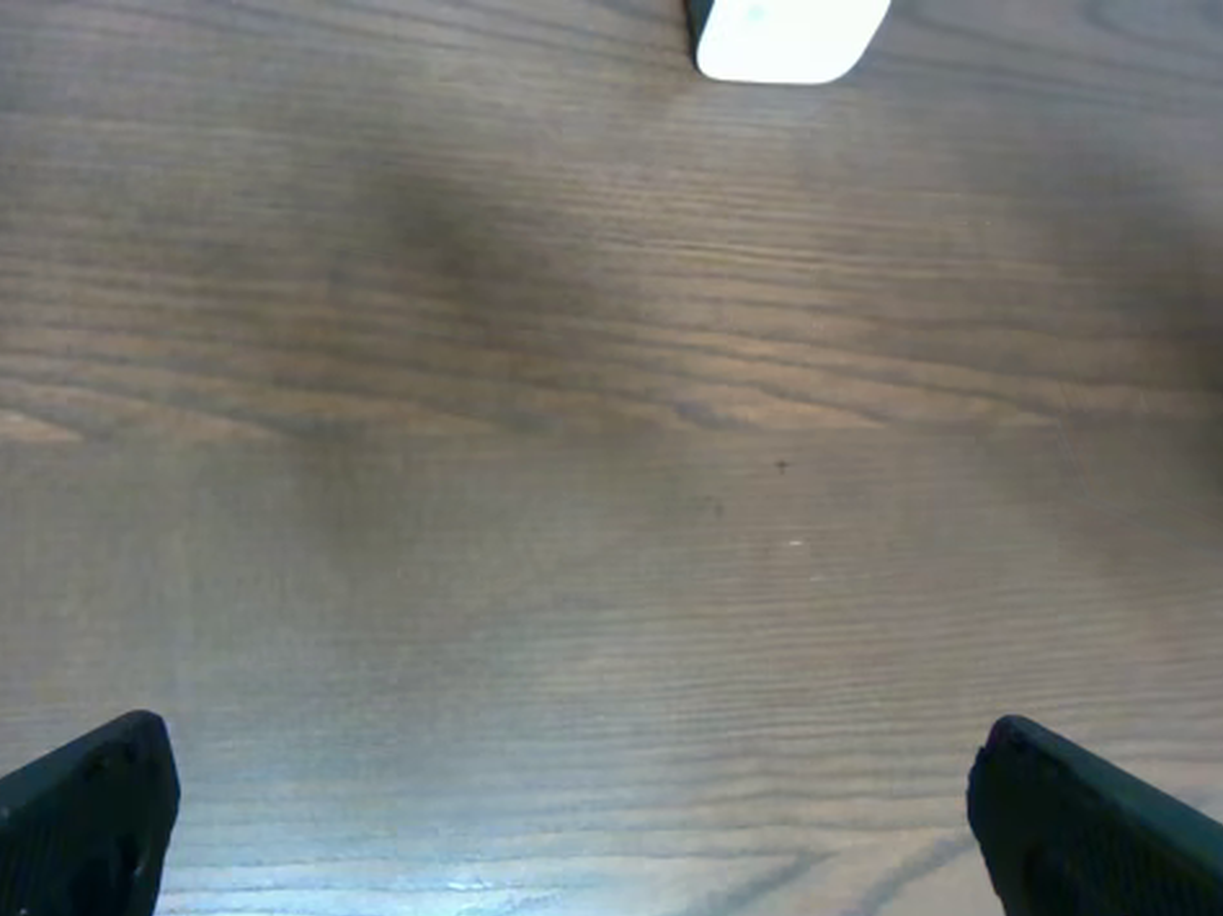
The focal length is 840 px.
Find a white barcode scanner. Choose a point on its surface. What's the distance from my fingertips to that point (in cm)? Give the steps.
Where the fingertips would meet: at (562, 762), depth ~ 9.5 cm
White barcode scanner: at (824, 42), depth ~ 41.0 cm
Ahead = object depth - fingertip depth = 41.0 - 9.5 = 31.5 cm
Right of the fingertips ~ 12.6 cm
Down from the fingertips ~ -24.2 cm
Straight-line distance = sqrt(ahead**2 + right**2 + down**2) = sqrt(31.5**2 + 12.6**2 + (-24.2)**2) = 41.7 cm
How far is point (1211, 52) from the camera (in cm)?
51.4
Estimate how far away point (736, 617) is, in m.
0.359
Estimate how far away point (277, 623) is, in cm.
31.9
